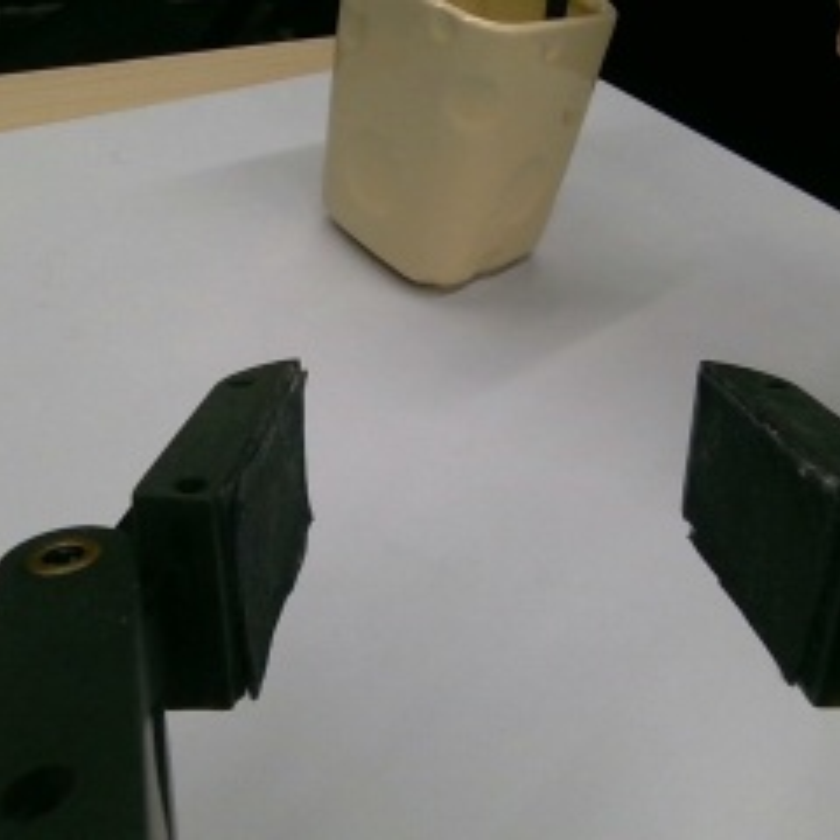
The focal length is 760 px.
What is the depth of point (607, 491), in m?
0.259
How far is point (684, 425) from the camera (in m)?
0.292
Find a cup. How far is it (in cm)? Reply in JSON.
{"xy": [460, 131], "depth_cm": 26.3}
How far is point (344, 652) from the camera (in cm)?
20.0
